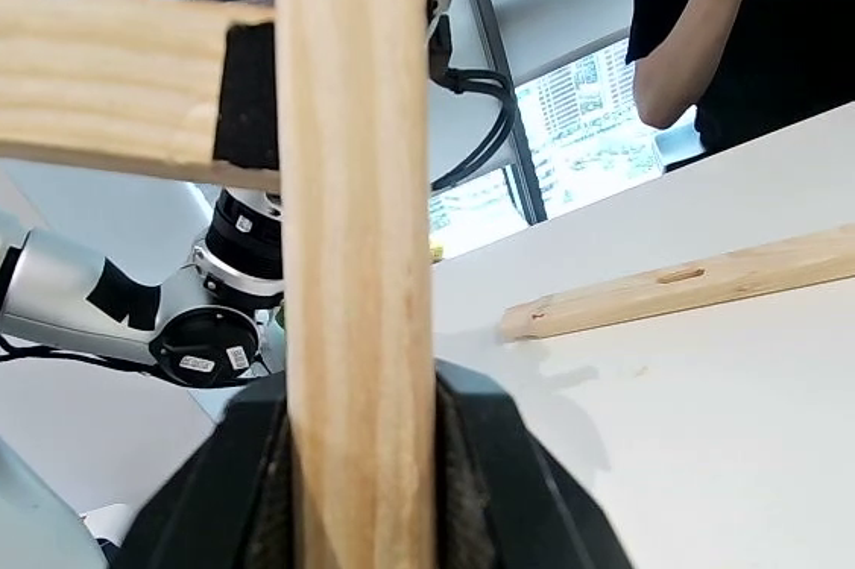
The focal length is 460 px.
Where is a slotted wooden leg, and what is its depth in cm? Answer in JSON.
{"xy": [350, 9], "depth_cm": 7.3}
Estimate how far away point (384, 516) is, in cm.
7.2
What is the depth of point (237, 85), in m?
0.09
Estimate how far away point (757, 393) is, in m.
0.26
